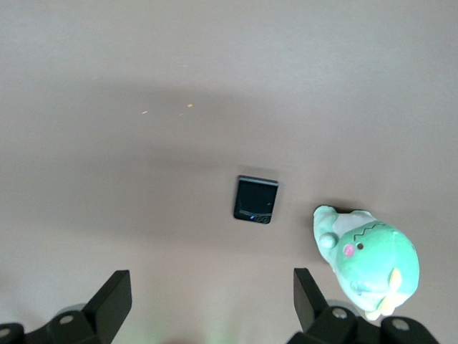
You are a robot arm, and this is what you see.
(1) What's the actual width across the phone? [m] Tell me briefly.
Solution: Around 0.071 m, I'd say.
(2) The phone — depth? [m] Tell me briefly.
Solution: Depth: 0.505 m.
